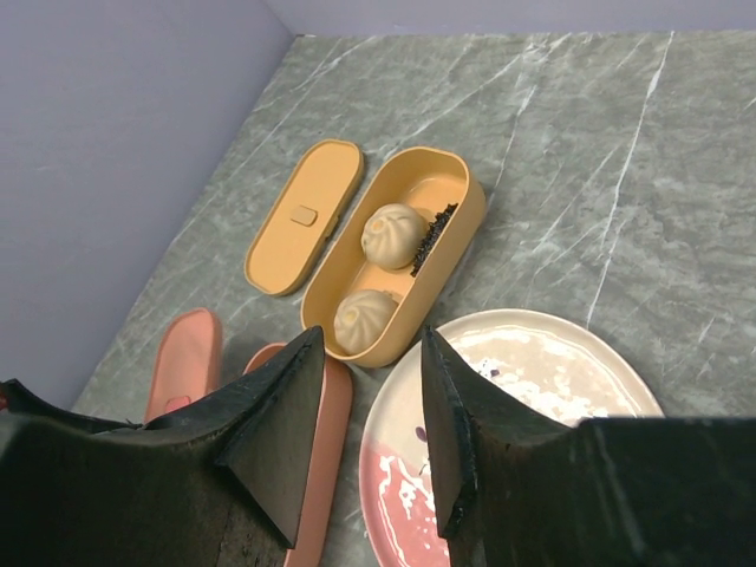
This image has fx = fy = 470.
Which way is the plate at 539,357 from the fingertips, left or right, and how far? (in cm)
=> right by 10.7 cm
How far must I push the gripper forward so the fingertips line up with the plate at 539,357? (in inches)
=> 3.2 in
